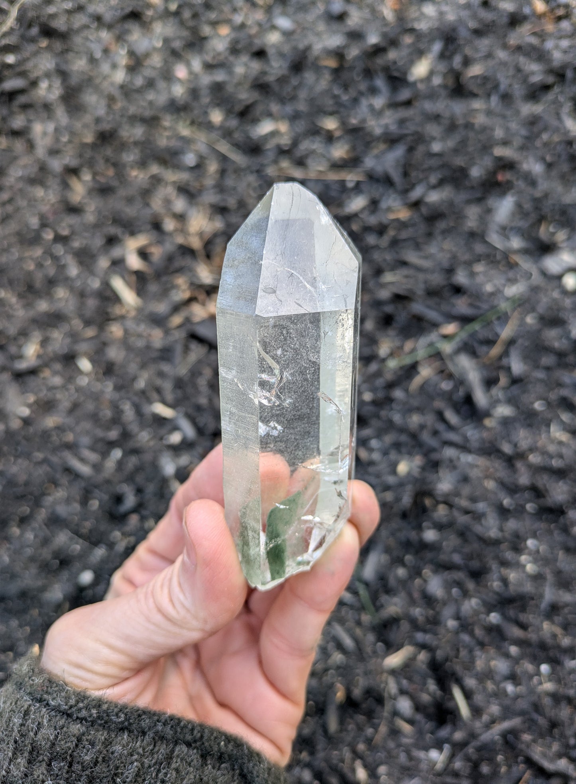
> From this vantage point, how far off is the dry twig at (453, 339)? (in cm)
67.8 cm
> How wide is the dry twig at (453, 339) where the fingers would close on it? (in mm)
5 mm
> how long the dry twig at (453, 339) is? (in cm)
11.0 cm
